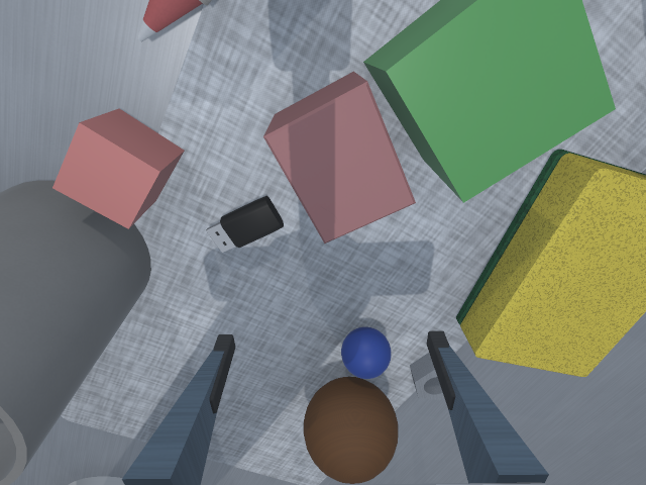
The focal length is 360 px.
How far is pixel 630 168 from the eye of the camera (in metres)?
0.170

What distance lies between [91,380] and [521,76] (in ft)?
0.913

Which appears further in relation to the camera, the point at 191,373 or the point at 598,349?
the point at 191,373

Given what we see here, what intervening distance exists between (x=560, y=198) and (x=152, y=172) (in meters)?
0.167

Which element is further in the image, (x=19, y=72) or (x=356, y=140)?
(x=19, y=72)

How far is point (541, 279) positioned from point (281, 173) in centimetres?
12.8

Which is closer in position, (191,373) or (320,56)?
(320,56)

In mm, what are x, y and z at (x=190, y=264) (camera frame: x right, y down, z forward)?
(-70, 12, 190)

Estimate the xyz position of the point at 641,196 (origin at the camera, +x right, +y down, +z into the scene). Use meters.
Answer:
(0.127, -0.018, 0.143)

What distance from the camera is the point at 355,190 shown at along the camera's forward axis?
0.126 metres

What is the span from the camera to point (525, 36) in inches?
3.84

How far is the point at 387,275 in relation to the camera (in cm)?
19.7

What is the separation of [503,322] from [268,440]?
0.192 m

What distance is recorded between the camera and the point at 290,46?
141mm

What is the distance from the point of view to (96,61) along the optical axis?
5.62 inches

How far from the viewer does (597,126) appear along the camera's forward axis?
160 millimetres

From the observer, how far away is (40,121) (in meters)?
0.153
